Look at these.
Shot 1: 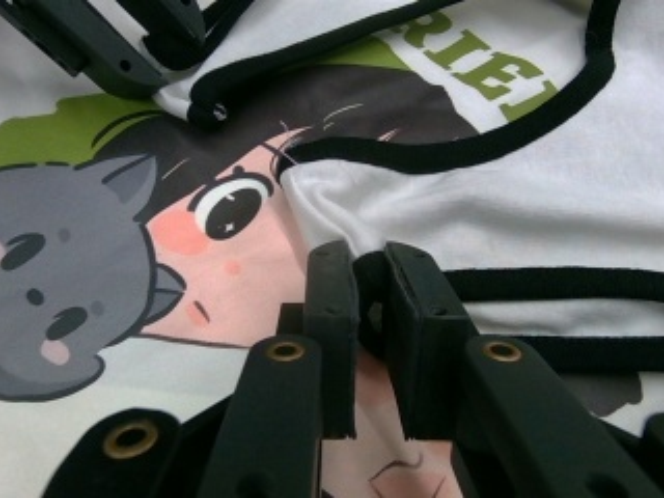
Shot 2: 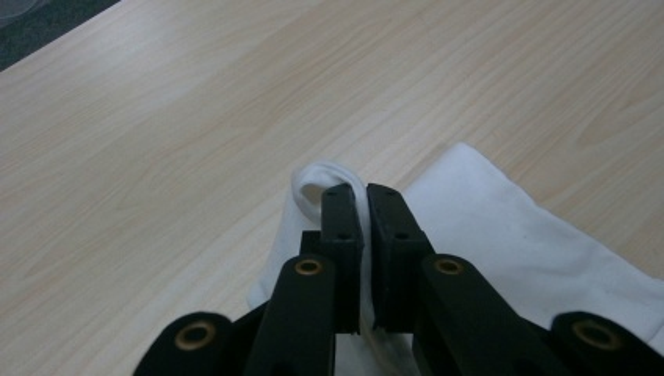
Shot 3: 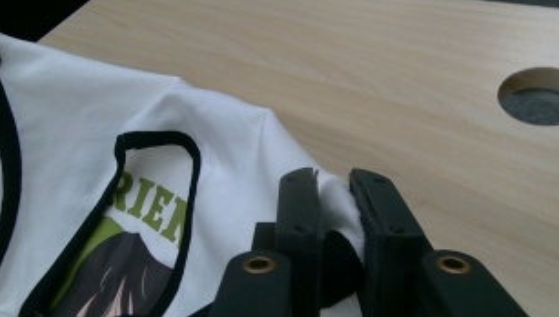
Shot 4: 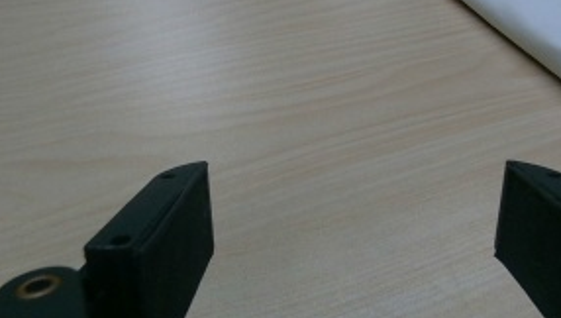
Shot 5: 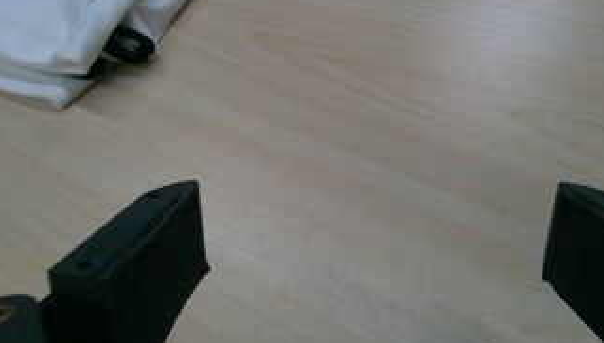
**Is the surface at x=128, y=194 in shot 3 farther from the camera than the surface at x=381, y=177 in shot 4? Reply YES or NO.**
YES.

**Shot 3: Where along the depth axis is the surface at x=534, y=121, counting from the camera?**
Approx. 23.4 centimeters.

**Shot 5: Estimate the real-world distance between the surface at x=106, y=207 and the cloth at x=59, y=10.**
Approx. 13.6 centimeters.

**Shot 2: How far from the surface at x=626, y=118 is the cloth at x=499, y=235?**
Approx. 14.4 centimeters.

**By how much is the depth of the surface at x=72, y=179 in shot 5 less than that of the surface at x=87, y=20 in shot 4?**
8.3 centimeters.

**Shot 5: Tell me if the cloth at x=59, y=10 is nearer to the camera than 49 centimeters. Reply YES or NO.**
YES.

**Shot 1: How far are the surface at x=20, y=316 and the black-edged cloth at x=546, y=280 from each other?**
Approx. 12.4 centimeters.

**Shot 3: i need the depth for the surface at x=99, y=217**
Approx. 25.2 centimeters.

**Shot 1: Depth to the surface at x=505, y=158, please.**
Approx. 13.2 centimeters.

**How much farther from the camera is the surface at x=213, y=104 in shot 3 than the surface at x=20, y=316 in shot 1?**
10.0 centimeters.

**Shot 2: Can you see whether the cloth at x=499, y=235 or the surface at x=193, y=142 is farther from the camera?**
The surface at x=193, y=142.

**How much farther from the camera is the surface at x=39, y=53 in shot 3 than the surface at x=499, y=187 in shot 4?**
4.6 centimeters.

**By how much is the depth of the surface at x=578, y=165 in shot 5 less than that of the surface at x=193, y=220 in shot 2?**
8.5 centimeters.

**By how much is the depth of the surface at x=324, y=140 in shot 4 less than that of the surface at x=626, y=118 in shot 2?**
4.9 centimeters.

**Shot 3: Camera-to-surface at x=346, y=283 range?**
Approx. 8.4 centimeters.

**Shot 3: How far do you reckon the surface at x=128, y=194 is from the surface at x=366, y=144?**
Approx. 15.3 centimeters.

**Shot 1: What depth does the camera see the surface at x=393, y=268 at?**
Approx. 8.8 centimeters.

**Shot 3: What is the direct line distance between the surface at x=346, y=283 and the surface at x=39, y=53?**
Approx. 22.9 centimeters.

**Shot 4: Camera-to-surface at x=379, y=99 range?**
Approx. 22.7 centimeters.

